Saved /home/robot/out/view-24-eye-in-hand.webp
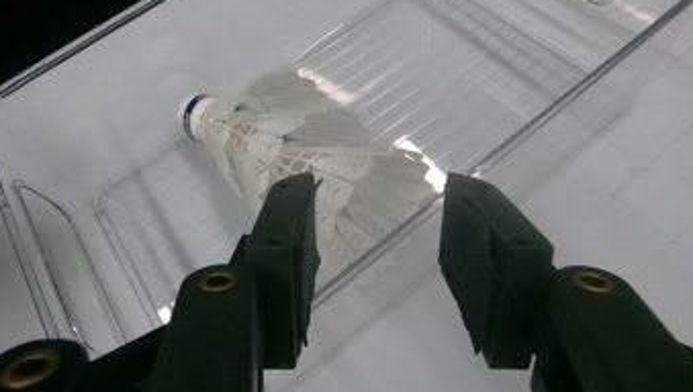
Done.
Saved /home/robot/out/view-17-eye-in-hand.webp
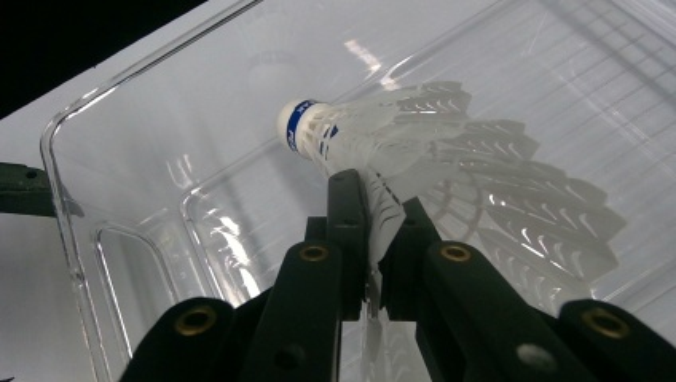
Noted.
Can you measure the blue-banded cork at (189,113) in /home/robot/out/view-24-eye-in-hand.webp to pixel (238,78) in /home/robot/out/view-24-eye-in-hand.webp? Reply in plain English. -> The segment joining the blue-banded cork at (189,113) in /home/robot/out/view-24-eye-in-hand.webp and pixel (238,78) in /home/robot/out/view-24-eye-in-hand.webp has a length of 0.058 m.
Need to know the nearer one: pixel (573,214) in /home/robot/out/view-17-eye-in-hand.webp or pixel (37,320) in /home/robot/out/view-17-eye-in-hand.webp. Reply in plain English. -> Measured from the camera, the closer of pixel (573,214) in /home/robot/out/view-17-eye-in-hand.webp and pixel (37,320) in /home/robot/out/view-17-eye-in-hand.webp is pixel (573,214) in /home/robot/out/view-17-eye-in-hand.webp.
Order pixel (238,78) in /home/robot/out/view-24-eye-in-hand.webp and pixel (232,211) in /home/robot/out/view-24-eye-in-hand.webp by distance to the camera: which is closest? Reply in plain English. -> For pixel (238,78) in /home/robot/out/view-24-eye-in-hand.webp versus pixel (232,211) in /home/robot/out/view-24-eye-in-hand.webp, closer to the camera is pixel (232,211) in /home/robot/out/view-24-eye-in-hand.webp.
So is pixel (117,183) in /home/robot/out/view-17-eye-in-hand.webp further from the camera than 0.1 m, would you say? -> yes
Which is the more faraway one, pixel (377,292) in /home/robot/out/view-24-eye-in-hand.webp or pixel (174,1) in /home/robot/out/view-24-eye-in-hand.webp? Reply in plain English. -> Of pixel (377,292) in /home/robot/out/view-24-eye-in-hand.webp and pixel (174,1) in /home/robot/out/view-24-eye-in-hand.webp, the more remote from the camera is pixel (174,1) in /home/robot/out/view-24-eye-in-hand.webp.
